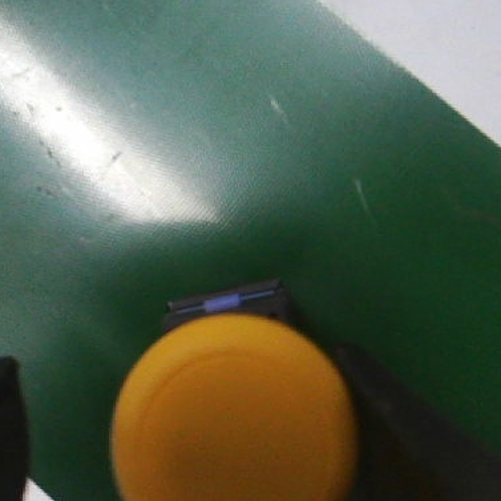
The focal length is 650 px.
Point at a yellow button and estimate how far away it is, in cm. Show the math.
Position in the image: (235, 432)
Edges: (113, 435), (355, 435)
Span in pixels = 355 - 113 = 242 px
Real span ≈ 3.6 cm
Distance from the camera = focal length · real span / span in pixels = 650 · 3.6 / 242 = 9.7 cm
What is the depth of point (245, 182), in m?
0.175
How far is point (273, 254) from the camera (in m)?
0.174
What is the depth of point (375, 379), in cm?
9.9
